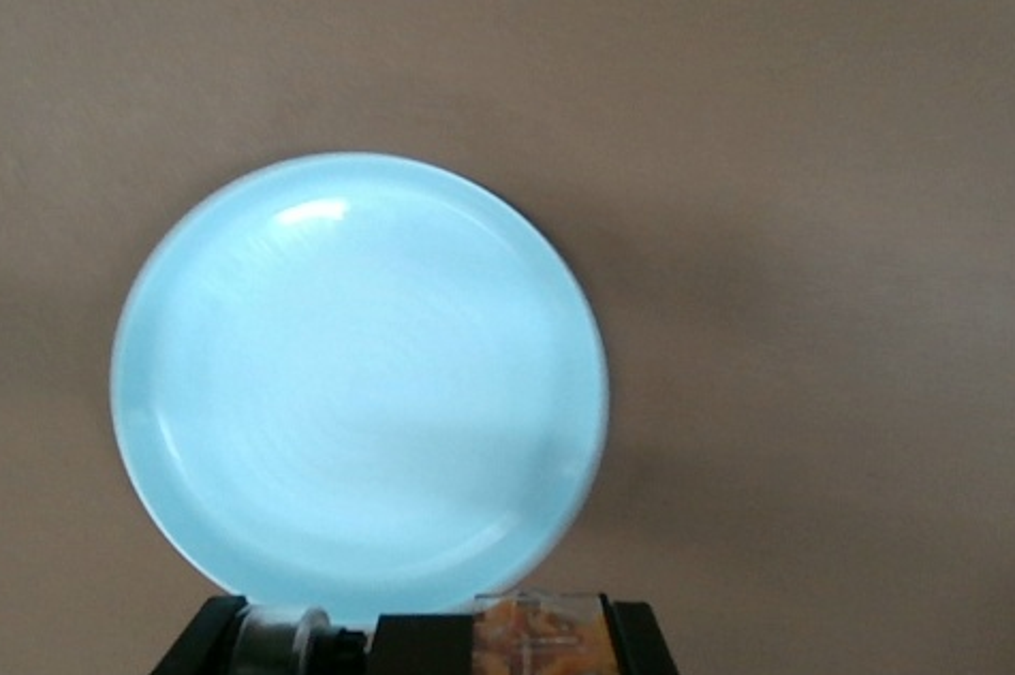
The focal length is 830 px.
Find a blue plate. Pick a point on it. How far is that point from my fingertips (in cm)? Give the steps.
Where the fingertips would meet: pixel (427, 661), depth ≈ 16.4 cm
Blue plate: pixel (360, 387), depth ≈ 32.6 cm
Ahead = object depth - fingertip depth = 32.6 - 16.4 = 16.2 cm
Right of the fingertips ≈ -3.6 cm
Down from the fingertips ≈ -4.7 cm
Distance = √(ahead² + right² + down²) = √(16.2² + (-3.6)² + (-4.7)²) = 17.2 cm
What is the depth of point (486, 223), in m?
0.310
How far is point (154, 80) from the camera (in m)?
0.305
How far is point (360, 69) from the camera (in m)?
0.309
